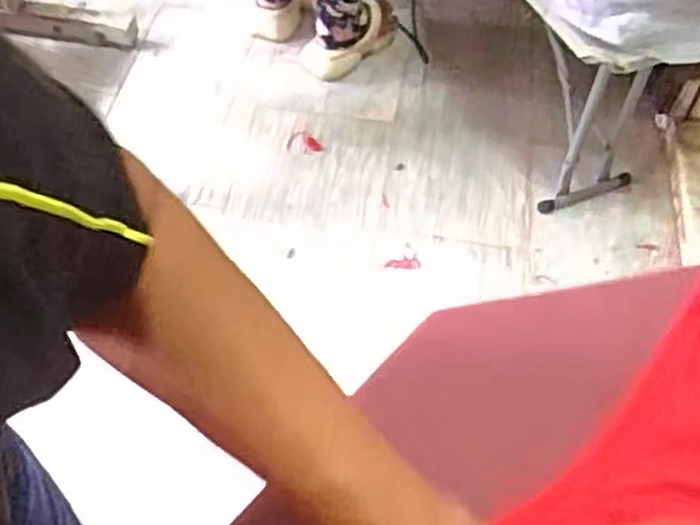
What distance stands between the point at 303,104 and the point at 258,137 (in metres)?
0.137

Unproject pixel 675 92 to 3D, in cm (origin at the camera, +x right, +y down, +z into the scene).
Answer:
(67.8, -35.4, 161.8)

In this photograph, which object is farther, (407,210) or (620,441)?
(407,210)

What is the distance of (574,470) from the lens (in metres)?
0.386

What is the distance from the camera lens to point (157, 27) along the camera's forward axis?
75.44 inches

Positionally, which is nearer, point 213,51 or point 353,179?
point 353,179

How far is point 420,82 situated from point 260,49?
380 millimetres

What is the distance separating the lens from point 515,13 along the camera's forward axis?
6.195ft

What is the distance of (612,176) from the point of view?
1627 millimetres

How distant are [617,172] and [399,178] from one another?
0.453 m

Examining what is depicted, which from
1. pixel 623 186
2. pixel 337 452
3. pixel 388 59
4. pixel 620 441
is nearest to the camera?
pixel 337 452

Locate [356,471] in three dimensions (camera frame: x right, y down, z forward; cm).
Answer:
(0.3, 8.7, 33.4)

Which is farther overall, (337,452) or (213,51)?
(213,51)

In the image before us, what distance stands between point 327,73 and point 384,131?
0.768 ft

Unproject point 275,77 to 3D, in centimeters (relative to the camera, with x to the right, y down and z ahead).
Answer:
(-16.8, -42.2, 182.3)

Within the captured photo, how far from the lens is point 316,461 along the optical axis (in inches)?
13.16

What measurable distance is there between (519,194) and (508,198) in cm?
2.4

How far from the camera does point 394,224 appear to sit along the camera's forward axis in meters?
1.650

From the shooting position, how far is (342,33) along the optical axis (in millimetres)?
1718

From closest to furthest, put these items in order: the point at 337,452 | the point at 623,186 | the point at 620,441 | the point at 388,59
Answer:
the point at 337,452 < the point at 620,441 < the point at 623,186 < the point at 388,59

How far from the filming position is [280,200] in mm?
1647

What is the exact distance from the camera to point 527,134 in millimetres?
1686

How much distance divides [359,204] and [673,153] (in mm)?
673
